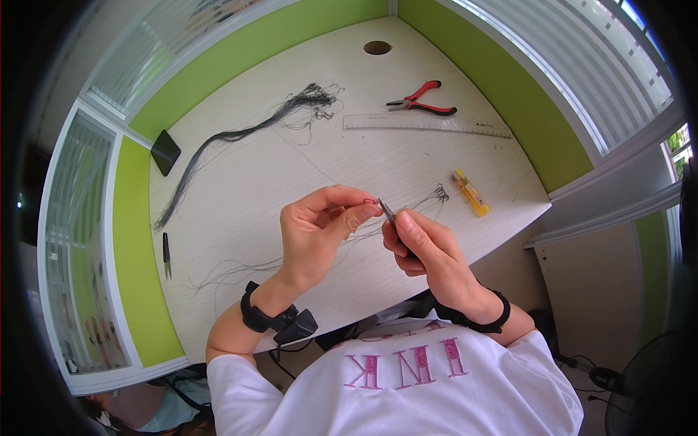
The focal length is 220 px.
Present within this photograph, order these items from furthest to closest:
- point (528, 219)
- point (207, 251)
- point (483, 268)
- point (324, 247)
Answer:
1. point (483, 268)
2. point (207, 251)
3. point (528, 219)
4. point (324, 247)

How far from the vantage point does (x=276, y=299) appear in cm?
21.3

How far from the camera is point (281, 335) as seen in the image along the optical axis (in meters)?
0.26

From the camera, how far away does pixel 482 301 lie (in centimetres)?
18.6

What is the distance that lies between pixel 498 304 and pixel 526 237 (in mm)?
1105

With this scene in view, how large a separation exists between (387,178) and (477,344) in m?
0.26

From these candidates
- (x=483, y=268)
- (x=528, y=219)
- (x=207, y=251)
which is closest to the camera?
(x=528, y=219)

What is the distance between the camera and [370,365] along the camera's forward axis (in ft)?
0.69

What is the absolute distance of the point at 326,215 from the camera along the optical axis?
0.23 metres

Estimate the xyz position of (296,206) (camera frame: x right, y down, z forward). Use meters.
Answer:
(-0.055, -0.007, 0.191)

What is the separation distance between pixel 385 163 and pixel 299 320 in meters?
0.25

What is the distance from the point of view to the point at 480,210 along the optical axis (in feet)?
0.98

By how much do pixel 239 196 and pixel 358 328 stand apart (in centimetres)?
33.2

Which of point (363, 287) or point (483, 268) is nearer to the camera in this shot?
point (363, 287)

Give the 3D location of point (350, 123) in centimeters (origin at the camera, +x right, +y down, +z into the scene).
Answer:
(-1.4, -15.3, 35.6)

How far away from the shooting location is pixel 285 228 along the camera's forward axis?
0.19 m

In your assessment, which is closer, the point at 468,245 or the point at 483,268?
the point at 468,245

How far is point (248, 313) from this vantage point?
0.22 meters

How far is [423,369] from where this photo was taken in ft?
0.62

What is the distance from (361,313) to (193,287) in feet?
1.05

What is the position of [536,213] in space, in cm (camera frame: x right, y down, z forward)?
(30.7, -0.1, 29.7)

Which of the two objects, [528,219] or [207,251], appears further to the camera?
[207,251]

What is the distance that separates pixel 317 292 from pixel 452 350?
19.9cm
